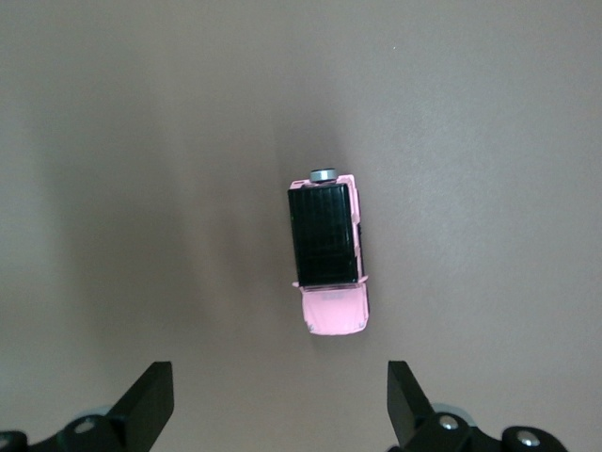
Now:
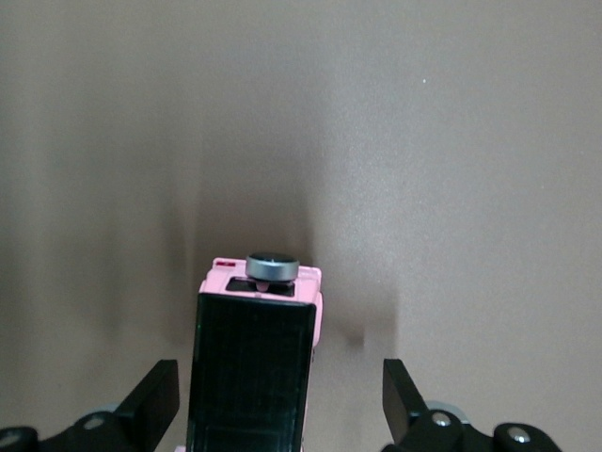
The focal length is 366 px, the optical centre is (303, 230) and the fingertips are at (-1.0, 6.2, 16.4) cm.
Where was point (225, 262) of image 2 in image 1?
[298, 182]
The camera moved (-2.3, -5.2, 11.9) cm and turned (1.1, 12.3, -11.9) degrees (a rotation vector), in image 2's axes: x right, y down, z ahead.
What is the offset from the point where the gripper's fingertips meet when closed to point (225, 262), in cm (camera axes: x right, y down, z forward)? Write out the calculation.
In image 1: (298, 182)
Lens distortion: small
Corrected for the turn = (298, 182) rotated by (-1.1, -12.3, 11.9) degrees = (228, 180)
Shift in y = 180 - 262 = -82 px
Pixels from centre = 180 - 230 = -50 px
Depth = (focal length * move down - pixels from centre * move ahead) / shift = (366 * (-5.2) - (-50) * 11.9) / (-82) = (-1903.2 - (-595)) / (-82) = -1308.2 / (-82) = 16.0 cm
Right of the camera = (x - centre x) * depth / focal length = (225 - 303) * 16.0 / 366 = -3.4 cm
Down from the camera = (y - centre y) * depth / focal length = (262 - 230) * 16.0 / 366 = 1.4 cm
Offset = (right, down, depth) - fingertips = (-3.4, 1.4, 16.0) - (-1.0, 6.2, 16.4) = (-2.4, -4.8, -0.4) cm
Between the fingers? no
